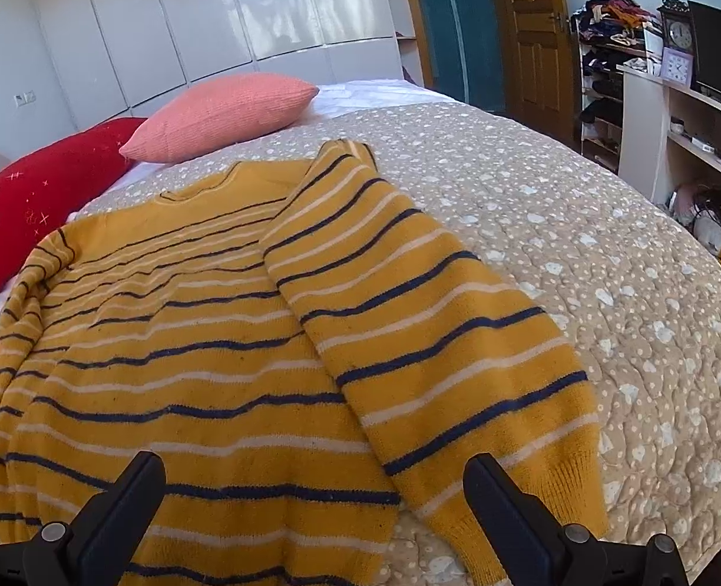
Give me the depth of the spot at (410, 221). Reply in plain English.
The camera is 20.6 centimeters from the spot at (410, 221).

Quick one: the spot at (317, 477) nearer the lens than the spot at (391, 241)?
yes

Are the camera and the spot at (419, 329) separated by more than 30 centimeters?
no

Looking at this photo, is the spot at (396, 480) farther from the camera than the spot at (244, 50)?
no

distance camera the spot at (546, 512)
Reply in plain English.
That's 7.3 centimeters.

